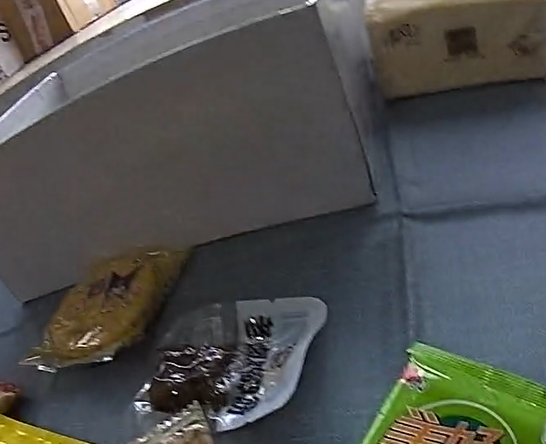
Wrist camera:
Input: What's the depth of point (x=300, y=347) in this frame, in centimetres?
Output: Its depth is about 20 centimetres.
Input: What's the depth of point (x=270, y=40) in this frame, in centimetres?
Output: Its depth is about 24 centimetres.
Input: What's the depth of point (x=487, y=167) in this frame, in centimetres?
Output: Its depth is about 28 centimetres.
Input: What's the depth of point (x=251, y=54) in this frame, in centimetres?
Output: Its depth is about 24 centimetres.
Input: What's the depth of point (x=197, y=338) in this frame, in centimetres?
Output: Its depth is about 23 centimetres.
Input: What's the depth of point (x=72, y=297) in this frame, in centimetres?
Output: Its depth is about 30 centimetres.
